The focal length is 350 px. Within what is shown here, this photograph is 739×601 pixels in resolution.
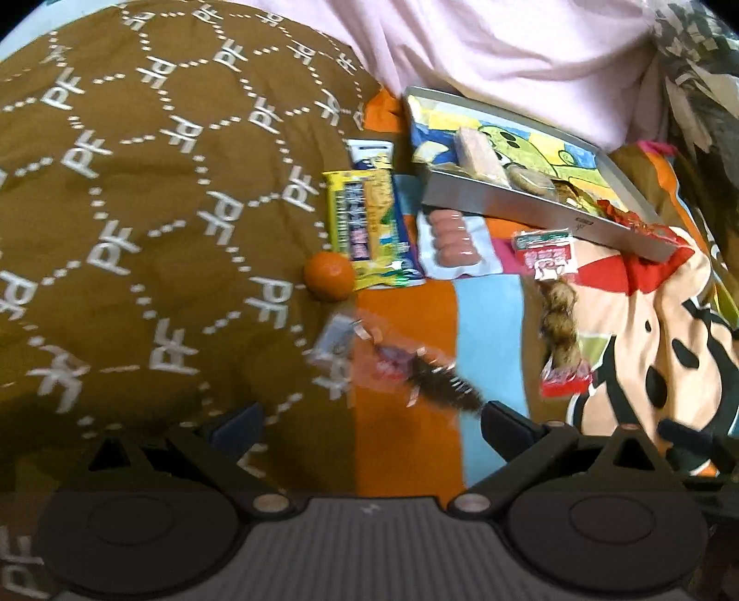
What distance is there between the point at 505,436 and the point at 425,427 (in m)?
0.09

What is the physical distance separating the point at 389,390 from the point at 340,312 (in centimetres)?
6.2

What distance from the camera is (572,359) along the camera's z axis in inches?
9.89

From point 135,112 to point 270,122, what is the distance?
0.366 ft

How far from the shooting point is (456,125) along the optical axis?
15.90 inches

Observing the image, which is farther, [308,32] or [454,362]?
[308,32]

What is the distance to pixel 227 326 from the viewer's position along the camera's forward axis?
0.19m

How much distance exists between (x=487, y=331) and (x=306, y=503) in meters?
0.21

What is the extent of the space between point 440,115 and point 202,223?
0.37 m

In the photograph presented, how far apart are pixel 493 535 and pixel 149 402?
0.16 metres

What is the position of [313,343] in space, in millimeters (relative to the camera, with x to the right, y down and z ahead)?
(-36, 14, 210)

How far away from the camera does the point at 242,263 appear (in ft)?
0.69

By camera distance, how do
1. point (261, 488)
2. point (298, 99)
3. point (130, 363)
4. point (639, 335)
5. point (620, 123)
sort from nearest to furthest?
1. point (261, 488)
2. point (130, 363)
3. point (298, 99)
4. point (639, 335)
5. point (620, 123)

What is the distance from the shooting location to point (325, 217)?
26.4 cm

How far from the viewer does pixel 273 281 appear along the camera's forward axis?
21.9 centimetres

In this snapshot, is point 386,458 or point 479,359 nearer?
point 386,458

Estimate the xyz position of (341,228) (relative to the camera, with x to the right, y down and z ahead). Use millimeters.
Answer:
(-23, -72, 260)

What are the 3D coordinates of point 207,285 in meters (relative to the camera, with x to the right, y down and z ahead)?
(-0.101, -0.022, 0.194)

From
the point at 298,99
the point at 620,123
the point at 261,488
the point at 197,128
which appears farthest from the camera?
the point at 620,123

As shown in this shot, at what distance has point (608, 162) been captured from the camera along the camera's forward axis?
418 mm

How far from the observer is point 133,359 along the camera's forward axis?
145mm

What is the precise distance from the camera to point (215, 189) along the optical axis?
0.21m

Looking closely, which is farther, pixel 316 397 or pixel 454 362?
pixel 454 362
